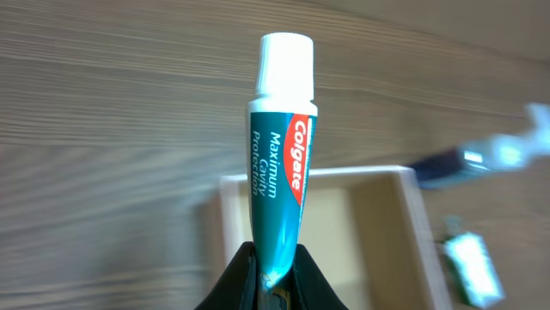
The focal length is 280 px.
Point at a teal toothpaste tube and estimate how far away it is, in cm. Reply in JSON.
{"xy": [281, 120], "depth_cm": 7.5}
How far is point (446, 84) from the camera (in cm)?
52.8
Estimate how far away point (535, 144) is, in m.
0.590
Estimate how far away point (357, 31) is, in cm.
47.3
